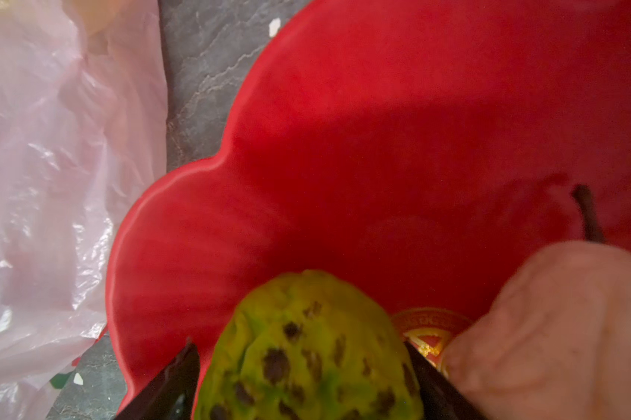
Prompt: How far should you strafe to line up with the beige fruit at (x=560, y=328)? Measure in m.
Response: Around 0.073 m right.

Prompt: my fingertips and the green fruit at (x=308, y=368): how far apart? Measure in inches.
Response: The gap is 1.4 in.

